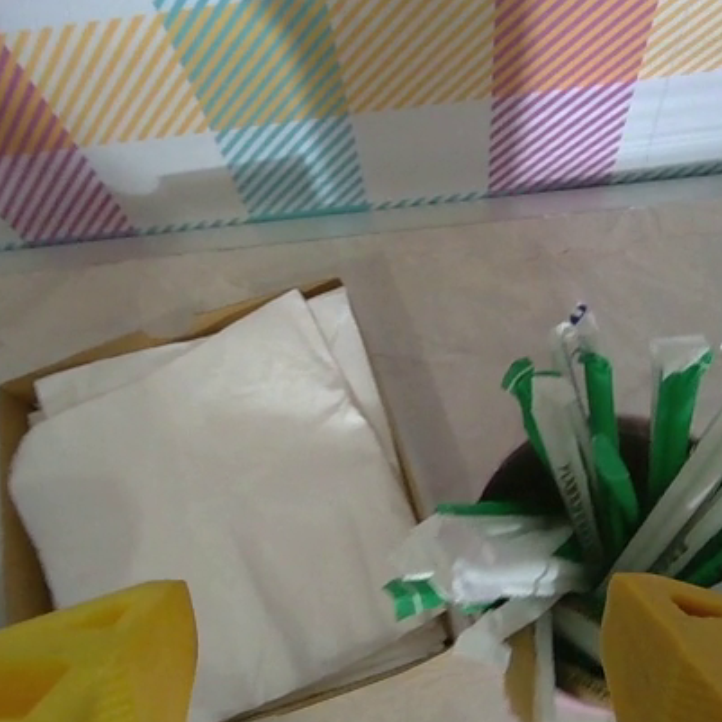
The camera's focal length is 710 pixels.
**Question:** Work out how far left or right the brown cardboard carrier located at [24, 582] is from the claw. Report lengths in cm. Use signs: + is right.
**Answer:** -19.5

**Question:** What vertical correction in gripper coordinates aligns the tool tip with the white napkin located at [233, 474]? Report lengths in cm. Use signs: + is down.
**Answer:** 16.7

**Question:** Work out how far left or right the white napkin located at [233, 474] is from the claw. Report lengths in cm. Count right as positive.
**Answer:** -8.9

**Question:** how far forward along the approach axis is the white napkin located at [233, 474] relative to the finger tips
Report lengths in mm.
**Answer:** 261

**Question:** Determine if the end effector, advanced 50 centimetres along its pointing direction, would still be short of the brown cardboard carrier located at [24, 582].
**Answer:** No.

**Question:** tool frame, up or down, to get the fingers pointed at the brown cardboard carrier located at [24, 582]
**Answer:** down

